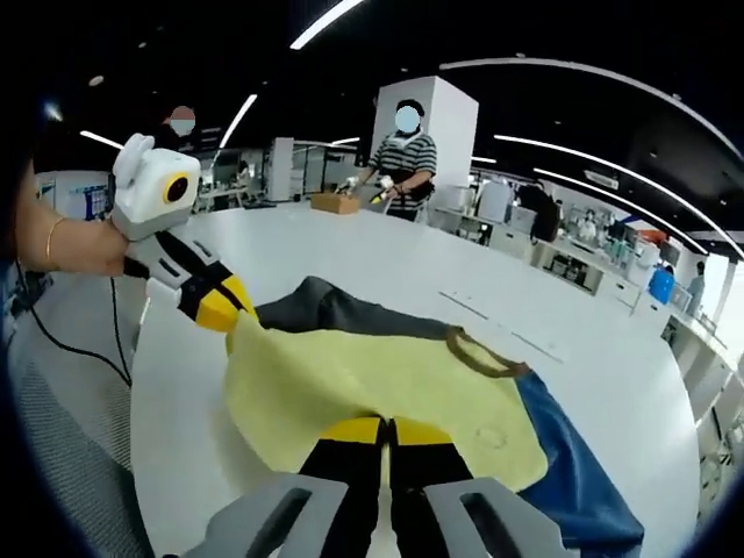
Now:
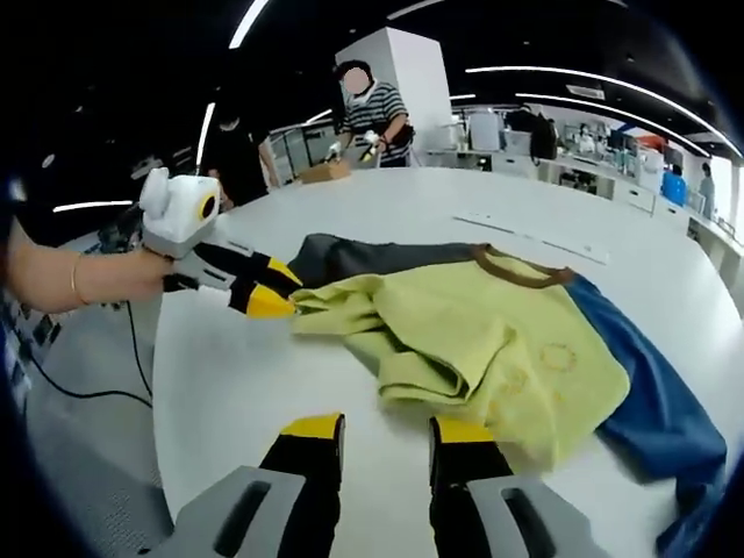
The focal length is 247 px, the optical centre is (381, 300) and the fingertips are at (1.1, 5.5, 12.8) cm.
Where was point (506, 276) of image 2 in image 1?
[467, 361]
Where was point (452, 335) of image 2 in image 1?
[404, 403]
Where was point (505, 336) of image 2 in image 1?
[450, 412]
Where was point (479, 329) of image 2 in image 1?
[429, 403]
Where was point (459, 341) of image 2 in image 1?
[409, 408]
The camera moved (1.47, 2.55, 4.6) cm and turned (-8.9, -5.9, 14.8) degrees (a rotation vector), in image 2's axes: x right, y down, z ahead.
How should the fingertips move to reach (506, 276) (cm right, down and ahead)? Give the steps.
In image 1: (467, 361)
Lens distortion: too large to triangulate
Estimated depth: about 26.2 cm
Right of the camera: about 14.6 cm
Down from the camera: about -2.9 cm
From the fingertips = (right, down, depth) - fingertips = (14.6, -2.9, 26.2) - (1.1, 5.5, 12.8) = (13.5, -8.4, 13.4) cm
Would closing now pinch that exact spot? no
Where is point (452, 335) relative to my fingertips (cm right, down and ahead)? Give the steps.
In image 1: (404, 403)
Lens distortion: too large to triangulate
Estimated depth: about 17.7 cm
Right of the camera: about 5.3 cm
Down from the camera: about 2.6 cm
From the fingertips = (right, down, depth) - fingertips = (5.3, 2.6, 17.7) - (1.1, 5.5, 12.8) = (4.2, -2.9, 4.9) cm
Would closing now pinch that exact spot? no
